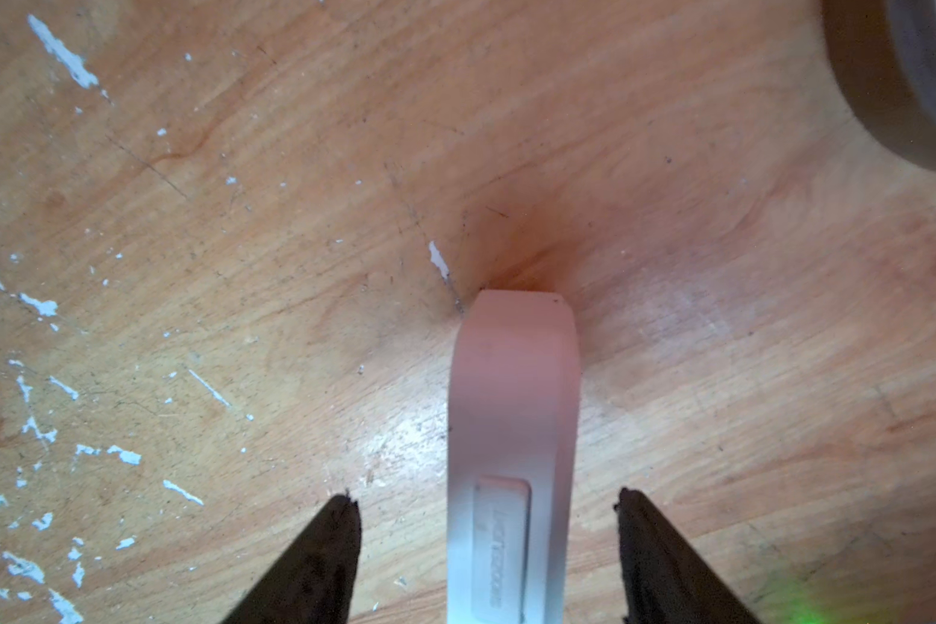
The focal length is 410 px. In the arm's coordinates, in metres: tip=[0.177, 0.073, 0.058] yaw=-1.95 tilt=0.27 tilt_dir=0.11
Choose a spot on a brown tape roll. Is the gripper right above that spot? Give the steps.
Brown tape roll: at (914, 87)
Going straight down, the gripper lands at: (488, 516)
Gap right in the picture: about 0.095 m
Gap up in the picture: about 0.092 m
Picture right, in the arm's axes = (cos(yaw), sin(yaw)) = (cos(-1.95), sin(-1.95)) = (-0.370, -0.929)
Picture up, in the arm's axes = (-sin(yaw), cos(yaw)) = (0.929, -0.370)
Move = gap right * picture right + gap up * picture up = 0.095 * (-0.370, -0.929) + 0.092 * (0.929, -0.370) = (0.050, -0.122) m
Goal = tip + move = (0.177, 0.073) + (0.050, -0.122) = (0.227, -0.049) m
Distance to move = sqrt(0.050^2 + (-0.122)^2) = 0.132 m
Lined up (within 0.02 m)? 0.132 >= 0.02, so no
